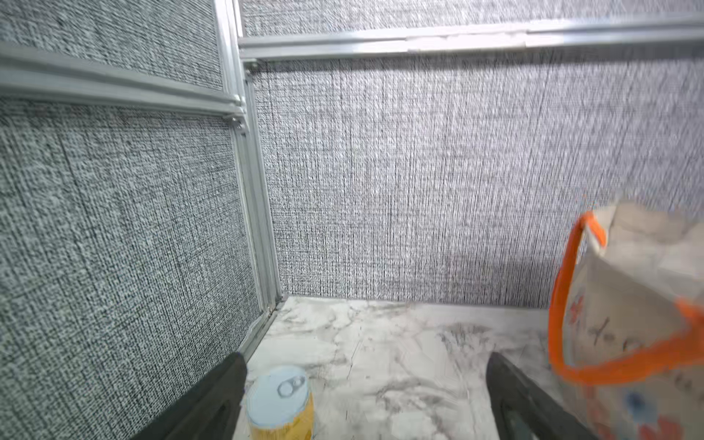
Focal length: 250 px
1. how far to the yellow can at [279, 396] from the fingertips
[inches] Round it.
10 inches.
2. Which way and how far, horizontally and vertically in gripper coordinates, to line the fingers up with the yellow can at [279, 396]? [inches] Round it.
Left 4 inches, down 8 inches.
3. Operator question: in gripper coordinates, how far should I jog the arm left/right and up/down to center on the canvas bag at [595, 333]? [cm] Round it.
Right 23 centimeters, down 11 centimeters.
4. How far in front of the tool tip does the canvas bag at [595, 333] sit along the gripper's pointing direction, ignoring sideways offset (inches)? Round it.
4 inches.
